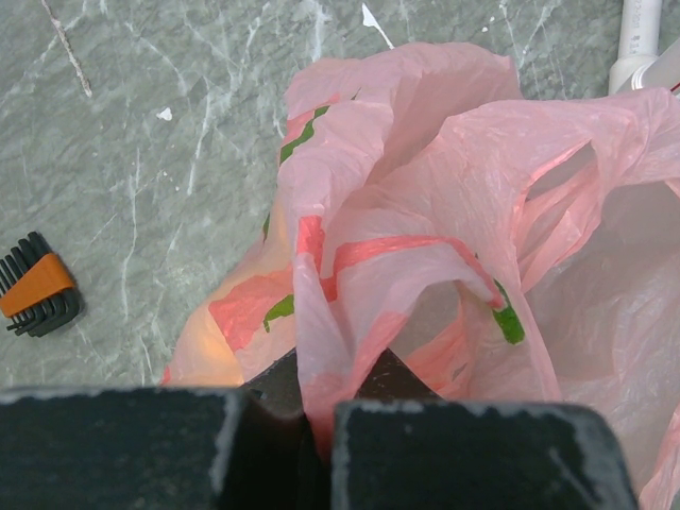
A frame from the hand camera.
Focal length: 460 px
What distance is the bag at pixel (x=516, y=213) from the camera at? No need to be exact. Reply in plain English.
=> The bag at pixel (x=516, y=213) sits 14 centimeters from the camera.
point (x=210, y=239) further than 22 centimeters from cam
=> Yep
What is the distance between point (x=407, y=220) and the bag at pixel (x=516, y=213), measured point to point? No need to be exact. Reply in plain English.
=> Point (x=407, y=220) and the bag at pixel (x=516, y=213) sit about 3 centimeters from each other.
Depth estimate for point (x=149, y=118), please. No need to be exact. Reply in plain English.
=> Point (x=149, y=118) appears at a camera distance of 37 centimeters.
